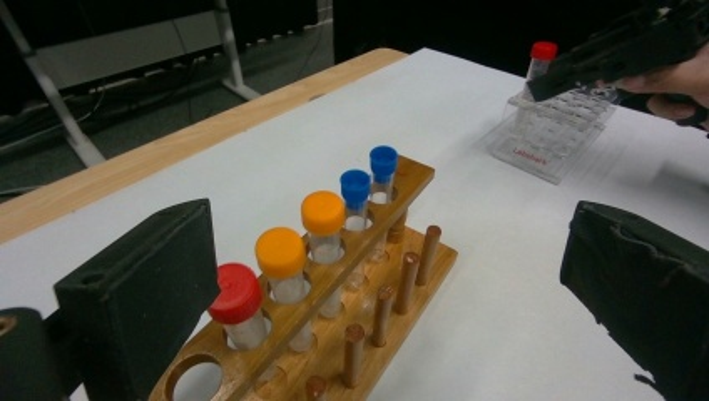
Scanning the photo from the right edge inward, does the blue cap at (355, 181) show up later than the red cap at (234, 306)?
No.
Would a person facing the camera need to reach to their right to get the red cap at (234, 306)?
Yes.
